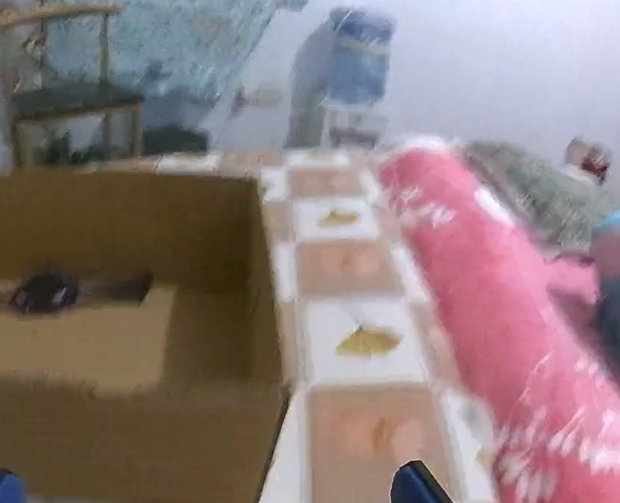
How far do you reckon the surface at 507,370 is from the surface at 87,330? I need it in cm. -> 34.8
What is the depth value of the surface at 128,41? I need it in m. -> 1.654
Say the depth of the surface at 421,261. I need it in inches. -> 20.4
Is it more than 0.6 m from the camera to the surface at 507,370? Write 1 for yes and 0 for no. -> 0
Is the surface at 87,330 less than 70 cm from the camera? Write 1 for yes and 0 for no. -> 1
